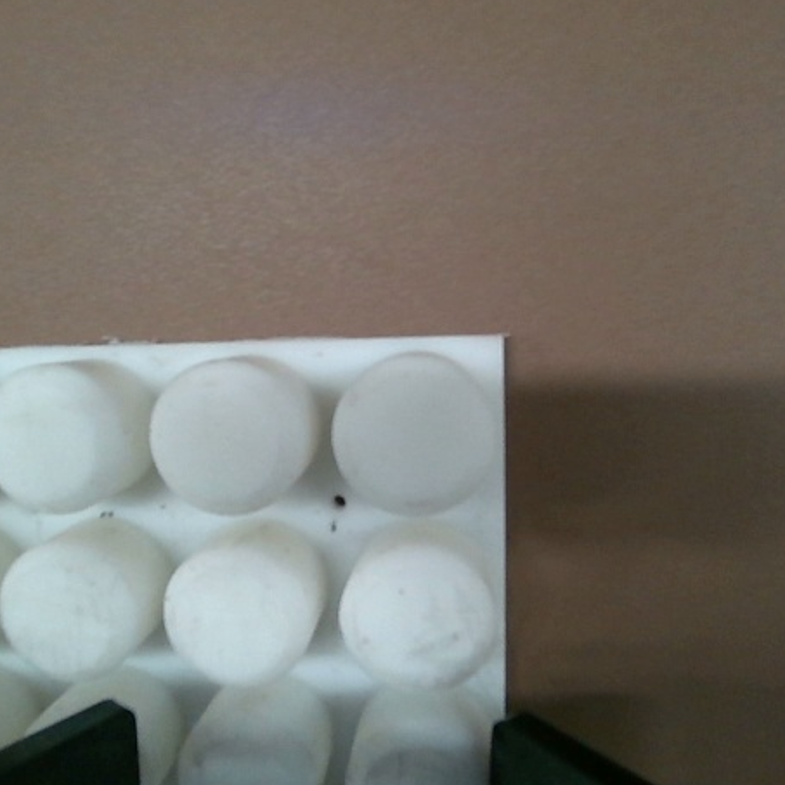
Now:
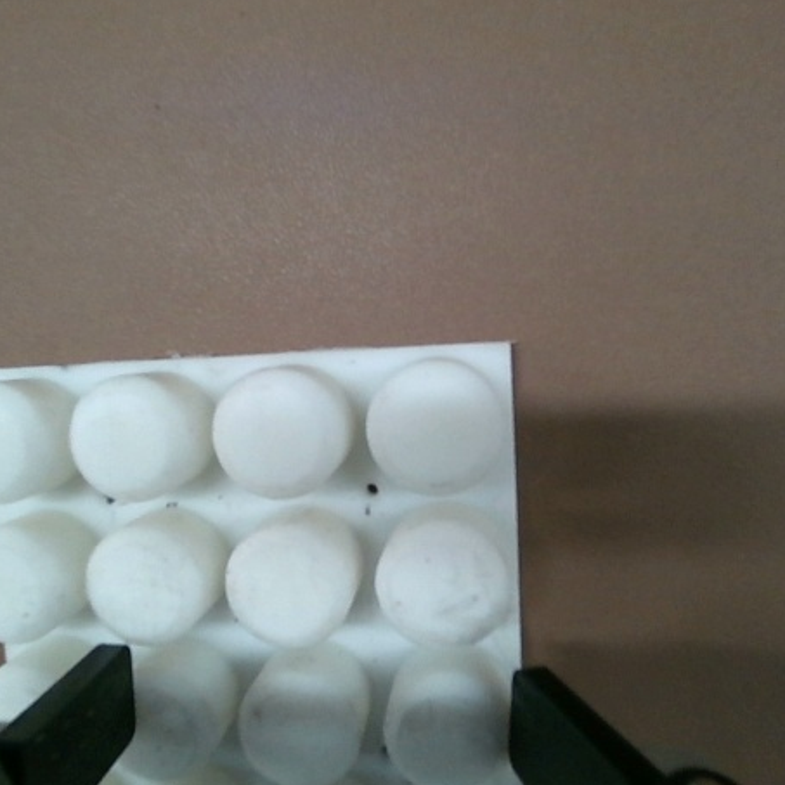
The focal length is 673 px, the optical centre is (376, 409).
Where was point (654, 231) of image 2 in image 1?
[447, 204]
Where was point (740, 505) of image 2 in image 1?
[547, 513]
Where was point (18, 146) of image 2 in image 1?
out of view
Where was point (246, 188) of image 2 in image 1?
[2, 154]
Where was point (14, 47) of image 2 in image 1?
out of view
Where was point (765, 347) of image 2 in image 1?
[570, 337]
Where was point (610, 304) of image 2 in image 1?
[402, 287]
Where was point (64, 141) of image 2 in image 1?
out of view
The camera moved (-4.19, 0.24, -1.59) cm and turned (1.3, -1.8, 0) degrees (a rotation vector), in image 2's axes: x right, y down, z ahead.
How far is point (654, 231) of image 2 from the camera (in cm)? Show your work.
Match in image 1: (447, 204)
Lens distortion: small
Without the rotation = (447, 204) rotated by (-1.3, 1.8, 0) degrees = (468, 220)
Parallax in x = 468 - 654 = -186 px
Pixels from centre = 468 - 376 = 92 px
Depth = (focal length * move right - pixels from centre * move ahead) / parallax = (673 * (-4.19) - 92 * (-1.59)) / (-186) = (-2819.87 - (-146.28)) / (-186) = -2673.59 / (-186) = 14.4 cm
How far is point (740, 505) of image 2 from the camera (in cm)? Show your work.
Match in image 1: (547, 513)
Lens distortion: small
Without the rotation = (547, 513) rotated by (-1.3, 1.8, 0) degrees = (570, 530)
Parallax in x = 570 - 740 = -170 px
Pixels from centre = 570 - 376 = 194 px
Depth = (focal length * move right - pixels from centre * move ahead) / parallax = (673 * (-4.19) - 194 * (-1.59)) / (-170) = (-2819.87 - (-308.46)) / (-170) = -2511.41 / (-170) = 14.8 cm
